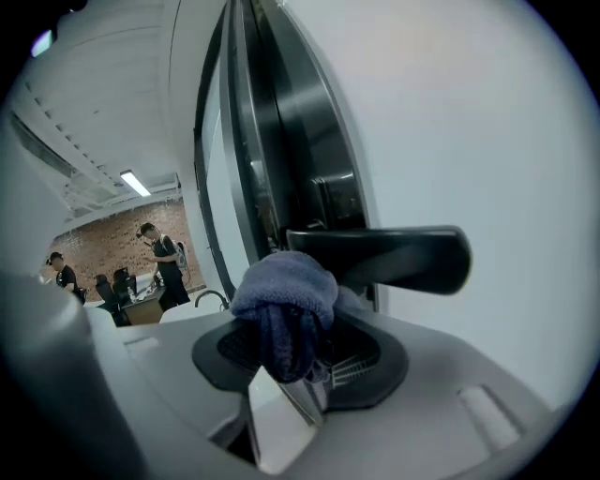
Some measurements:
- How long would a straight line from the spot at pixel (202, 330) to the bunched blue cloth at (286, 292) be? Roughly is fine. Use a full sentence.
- A string stretched from the spot at pixel (202, 330) to the bunched blue cloth at (286, 292) would measure 51 millimetres.
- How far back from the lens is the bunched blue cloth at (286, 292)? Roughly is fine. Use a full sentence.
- The camera is separated from the bunched blue cloth at (286, 292) by 77 millimetres.
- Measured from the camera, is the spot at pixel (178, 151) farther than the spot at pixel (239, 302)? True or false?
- true
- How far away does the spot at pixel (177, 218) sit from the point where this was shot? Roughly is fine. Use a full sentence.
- The distance between the lens and the spot at pixel (177, 218) is 2852 millimetres.
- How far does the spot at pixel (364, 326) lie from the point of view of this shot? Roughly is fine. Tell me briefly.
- The depth of the spot at pixel (364, 326) is 66 millimetres.
